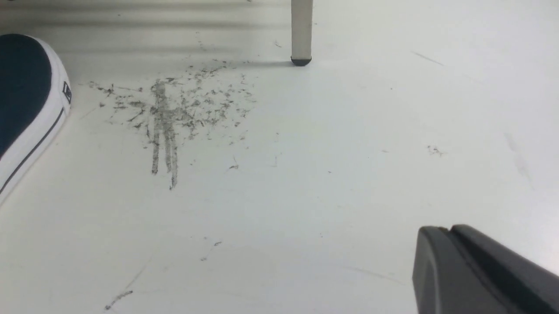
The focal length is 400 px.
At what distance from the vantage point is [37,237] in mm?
252

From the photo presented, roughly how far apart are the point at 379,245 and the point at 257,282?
3.15 inches

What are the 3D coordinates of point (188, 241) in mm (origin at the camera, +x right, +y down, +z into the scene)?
(-58, 53, 251)

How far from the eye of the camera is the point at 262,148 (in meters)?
0.315

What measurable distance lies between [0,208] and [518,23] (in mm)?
556

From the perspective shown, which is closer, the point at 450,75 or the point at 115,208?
the point at 115,208

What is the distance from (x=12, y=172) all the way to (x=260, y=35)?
27.9 cm

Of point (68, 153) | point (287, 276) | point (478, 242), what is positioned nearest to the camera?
point (478, 242)

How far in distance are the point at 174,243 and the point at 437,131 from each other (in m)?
0.227

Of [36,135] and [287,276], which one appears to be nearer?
[287,276]

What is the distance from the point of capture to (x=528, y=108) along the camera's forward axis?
0.356 metres

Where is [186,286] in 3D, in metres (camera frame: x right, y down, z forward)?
(-0.053, 0.074, 0.229)

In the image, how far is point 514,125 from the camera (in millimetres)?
338

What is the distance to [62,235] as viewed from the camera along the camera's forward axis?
0.830 feet

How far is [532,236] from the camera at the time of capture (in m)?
0.255

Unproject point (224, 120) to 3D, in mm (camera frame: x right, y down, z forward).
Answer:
(-47, -31, 340)

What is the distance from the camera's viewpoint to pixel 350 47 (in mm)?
434

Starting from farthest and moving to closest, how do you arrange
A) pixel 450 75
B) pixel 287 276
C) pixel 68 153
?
pixel 450 75 > pixel 68 153 > pixel 287 276

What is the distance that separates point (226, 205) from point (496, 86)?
0.936 feet

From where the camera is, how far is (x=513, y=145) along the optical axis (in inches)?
12.57

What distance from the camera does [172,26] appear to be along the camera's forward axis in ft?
1.523

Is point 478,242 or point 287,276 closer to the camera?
point 478,242

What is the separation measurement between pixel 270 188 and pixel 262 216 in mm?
25
